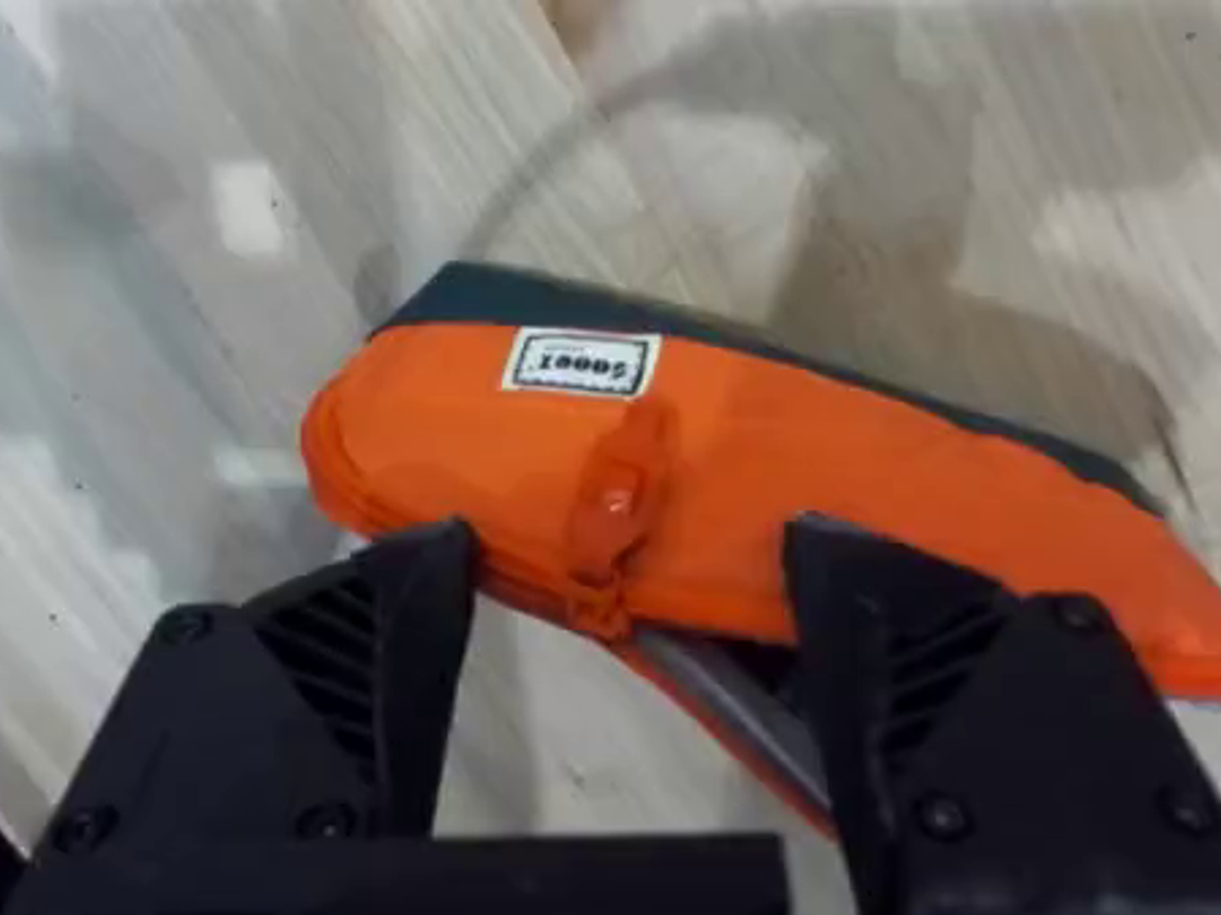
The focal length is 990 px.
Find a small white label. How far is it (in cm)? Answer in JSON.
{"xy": [571, 362], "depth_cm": 24.3}
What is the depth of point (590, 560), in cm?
20.3
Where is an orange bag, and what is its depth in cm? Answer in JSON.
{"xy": [546, 408], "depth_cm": 23.9}
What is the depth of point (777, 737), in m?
0.21
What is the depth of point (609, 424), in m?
0.24
